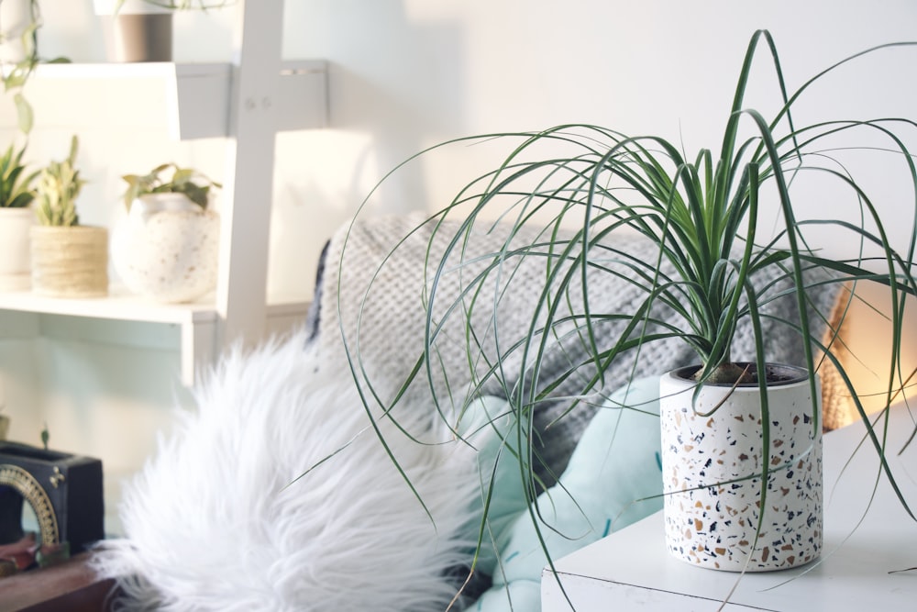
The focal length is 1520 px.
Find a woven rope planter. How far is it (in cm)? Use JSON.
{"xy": [70, 261], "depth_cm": 227.0}
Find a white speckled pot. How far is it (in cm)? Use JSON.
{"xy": [735, 472], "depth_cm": 129.5}
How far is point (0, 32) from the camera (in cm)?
231.4
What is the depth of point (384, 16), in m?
2.250
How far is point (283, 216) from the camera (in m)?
2.402
